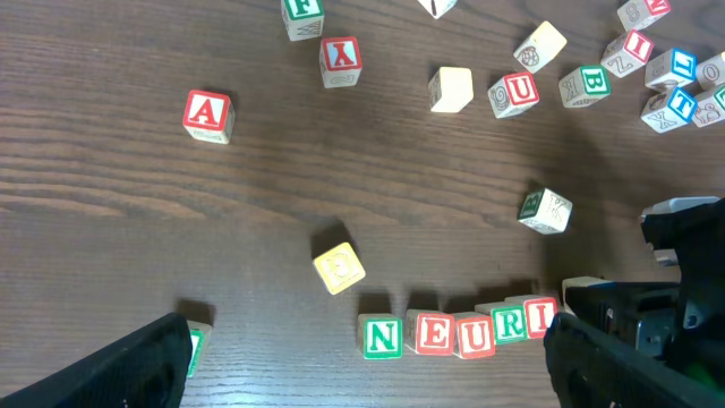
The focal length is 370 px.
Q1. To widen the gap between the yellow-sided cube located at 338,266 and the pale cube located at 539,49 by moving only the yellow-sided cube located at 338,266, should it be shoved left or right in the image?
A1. left

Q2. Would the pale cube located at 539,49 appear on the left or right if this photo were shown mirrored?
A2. left

